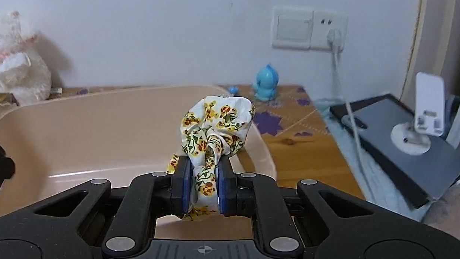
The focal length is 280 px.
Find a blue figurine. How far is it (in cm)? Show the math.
Location: (266, 78)
Edge pixels: (262, 100), (268, 64)
Size in the image = √((268 - 262)² + (100 - 64)²) = 36 px
Physical size ≈ 7.1 cm
Depth = focal length × physical size / size in the image = 280 × 7.1 / 36 = 55.2 cm
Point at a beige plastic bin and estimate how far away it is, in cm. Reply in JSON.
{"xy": [118, 136], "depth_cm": 33.9}
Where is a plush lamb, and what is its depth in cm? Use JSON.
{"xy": [21, 72], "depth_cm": 45.8}
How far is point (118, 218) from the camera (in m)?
0.067
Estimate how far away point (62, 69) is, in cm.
58.3
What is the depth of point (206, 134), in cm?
13.3
